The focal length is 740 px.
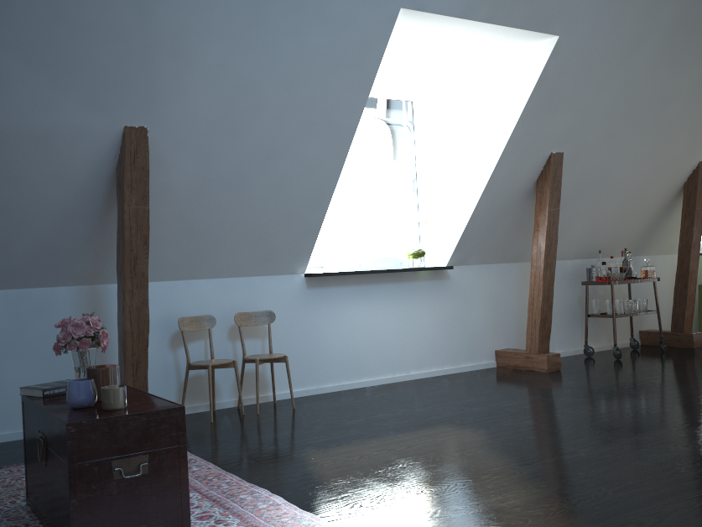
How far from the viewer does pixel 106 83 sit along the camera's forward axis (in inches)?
162

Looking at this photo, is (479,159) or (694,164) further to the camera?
(694,164)

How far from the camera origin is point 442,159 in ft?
21.6

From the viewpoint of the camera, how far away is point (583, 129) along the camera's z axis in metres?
6.27

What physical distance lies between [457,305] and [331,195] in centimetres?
187

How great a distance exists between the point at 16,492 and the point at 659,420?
3.48m

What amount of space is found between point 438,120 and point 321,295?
1966mm

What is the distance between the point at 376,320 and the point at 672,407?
7.81 ft

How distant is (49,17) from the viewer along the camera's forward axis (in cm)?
374

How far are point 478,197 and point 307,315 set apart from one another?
175 centimetres

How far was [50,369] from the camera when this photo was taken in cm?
478

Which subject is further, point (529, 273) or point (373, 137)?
point (373, 137)

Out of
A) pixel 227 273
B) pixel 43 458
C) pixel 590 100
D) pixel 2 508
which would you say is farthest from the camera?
pixel 590 100

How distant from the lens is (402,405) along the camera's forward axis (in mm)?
5183

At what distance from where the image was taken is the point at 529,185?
6.42 meters

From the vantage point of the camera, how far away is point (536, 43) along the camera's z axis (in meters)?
5.60

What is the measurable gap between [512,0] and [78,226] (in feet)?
10.6

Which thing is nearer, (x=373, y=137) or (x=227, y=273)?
(x=227, y=273)

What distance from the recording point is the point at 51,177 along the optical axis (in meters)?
4.31

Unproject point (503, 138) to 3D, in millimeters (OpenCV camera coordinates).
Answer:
(1218, -1001, 5963)

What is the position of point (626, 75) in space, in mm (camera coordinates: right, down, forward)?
(2229, -1526, 6071)

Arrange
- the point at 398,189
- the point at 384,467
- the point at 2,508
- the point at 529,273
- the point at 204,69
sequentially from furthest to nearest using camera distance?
the point at 398,189, the point at 529,273, the point at 204,69, the point at 384,467, the point at 2,508

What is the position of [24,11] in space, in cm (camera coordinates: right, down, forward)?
(-162, -125, 367)
